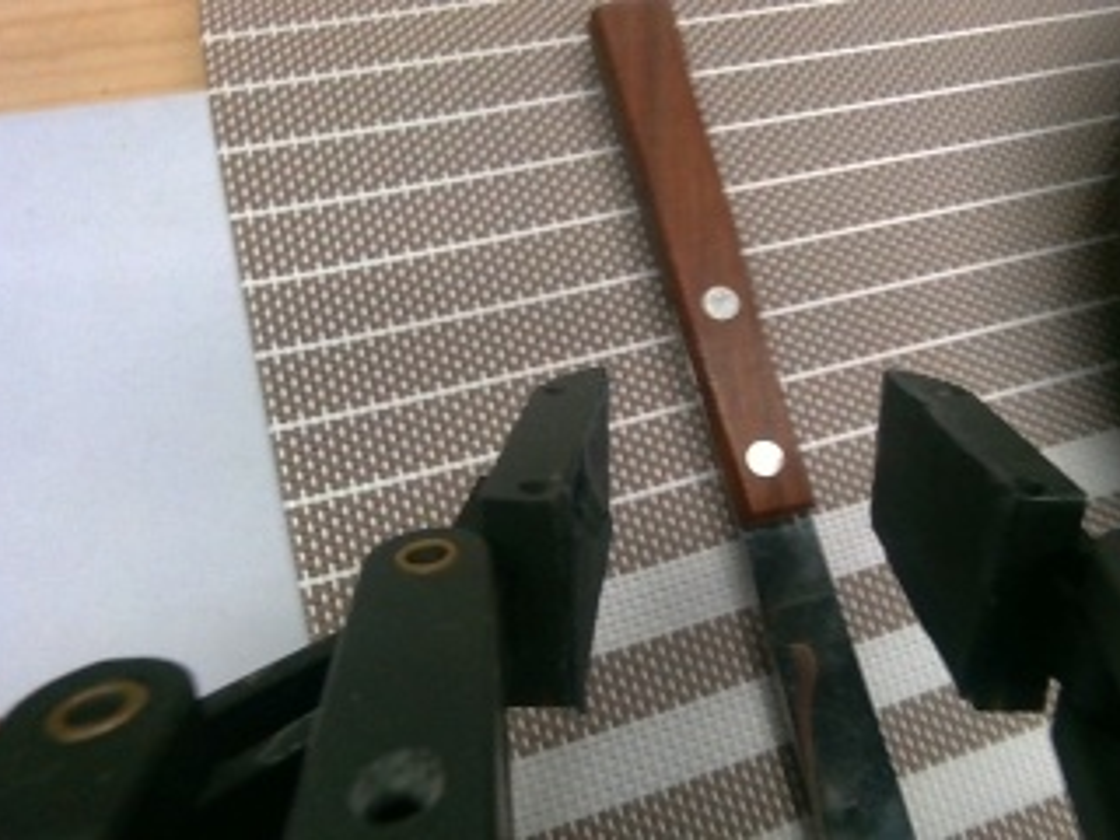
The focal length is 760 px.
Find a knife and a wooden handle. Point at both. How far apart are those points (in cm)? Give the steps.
Knife: at (852, 785), depth: about 12.1 cm
Wooden handle: at (736, 407), depth: about 12.6 cm
Difference across the image: about 6.3 cm
Depth difference = 12.6 - 12.1 = 0.5 cm
Straight-line distance = sqrt(difference across the image^2 + depth difference^2) = sqrt(6.3^2 + 0.5^2) = 6.3 cm
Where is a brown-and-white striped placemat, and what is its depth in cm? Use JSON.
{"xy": [449, 278], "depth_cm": 13.4}
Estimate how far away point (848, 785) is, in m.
0.12
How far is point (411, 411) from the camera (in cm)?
12.8
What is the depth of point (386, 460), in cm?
12.6
